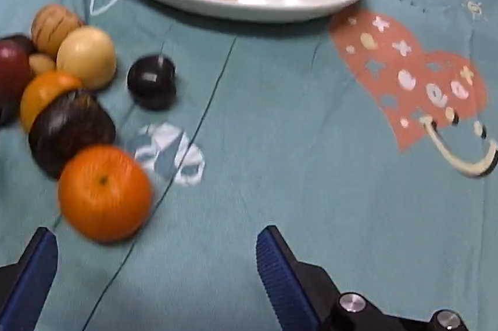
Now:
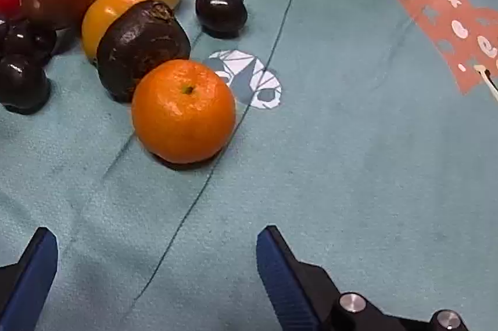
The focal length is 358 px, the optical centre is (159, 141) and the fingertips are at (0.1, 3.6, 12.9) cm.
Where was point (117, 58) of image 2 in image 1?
[45, 144]
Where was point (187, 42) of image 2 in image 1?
[111, 125]
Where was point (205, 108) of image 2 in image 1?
[117, 196]
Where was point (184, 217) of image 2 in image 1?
[105, 287]
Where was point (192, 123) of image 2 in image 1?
[104, 211]
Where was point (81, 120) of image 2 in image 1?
[19, 195]
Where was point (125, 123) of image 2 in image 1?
[55, 202]
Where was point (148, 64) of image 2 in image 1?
[73, 148]
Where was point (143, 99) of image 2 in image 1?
[64, 186]
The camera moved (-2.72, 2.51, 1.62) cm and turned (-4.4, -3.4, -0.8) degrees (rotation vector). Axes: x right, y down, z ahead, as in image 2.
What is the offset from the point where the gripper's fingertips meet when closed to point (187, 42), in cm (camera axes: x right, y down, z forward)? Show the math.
Match in image 1: (111, 125)
Lens distortion: small
With the camera's turn undone = (111, 125) rotated by (4.4, 3.4, 0.8) degrees = (133, 97)
Parallax in y = 97 - 42 = 55 px
Pixels from centre = 97 - 141 = -44 px
Depth = (focal length · move down - pixels from centre · move ahead) / parallax = (358 · 2.51 - (-44) · 1.62) / 55 = (898.58 - (-71.28)) / 55 = 969.86 / 55 = 17.6 cm
Right of the camera = (x - centre x) · depth / focal length = (187 - 159) · 17.6 / 358 = 1.4 cm
Down from the camera = (y - centre y) · depth / focal length = (42 - 141) · 17.6 / 358 = -4.9 cm
Offset = (right, down, depth) - fingertips = (1.4, -4.9, 17.6) - (0.1, 3.6, 12.9) = (1.3, -8.5, 4.7) cm
If I closed now, would that point be between the fingertips? no
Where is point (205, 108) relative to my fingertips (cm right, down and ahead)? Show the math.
Match in image 1: (117, 196)
Lens distortion: small
With the camera's turn undone = (117, 196) rotated by (4.4, 3.4, 0.8) degrees = (138, 167)
Parallax in x = 138 - 205 = -67 px
Pixels from centre = 138 - 159 = -21 px
Depth = (focal length · move right - pixels from centre · move ahead) / parallax = (358 · (-2.72) - (-21) · 1.62) / (-67) = (-973.76 - (-34.02)) / (-67) = -939.74 / (-67) = 14.0 cm
Right of the camera = (x - centre x) · depth / focal length = (205 - 159) · 14.0 / 358 = 1.8 cm
Down from the camera = (y - centre y) · depth / focal length = (108 - 141) · 14.0 / 358 = -1.3 cm
Offset = (right, down, depth) - fingertips = (1.8, -1.3, 14.0) - (0.1, 3.6, 12.9) = (1.7, -4.9, 1.1) cm
If I closed now, would that point be between the fingertips? no
